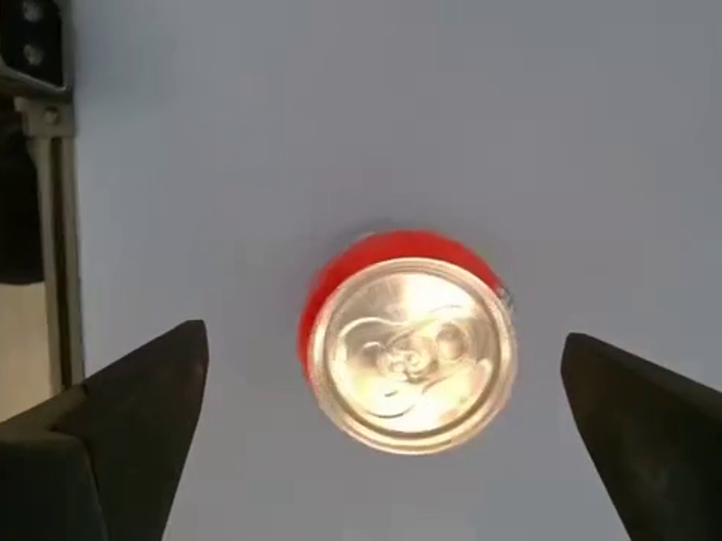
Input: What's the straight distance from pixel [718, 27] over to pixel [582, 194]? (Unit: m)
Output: Roughly 0.095 m.
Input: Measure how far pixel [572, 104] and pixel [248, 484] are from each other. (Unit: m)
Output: Roughly 0.246 m.
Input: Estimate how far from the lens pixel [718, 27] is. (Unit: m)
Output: Roughly 0.226 m.
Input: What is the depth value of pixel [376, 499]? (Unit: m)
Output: Roughly 0.250 m.
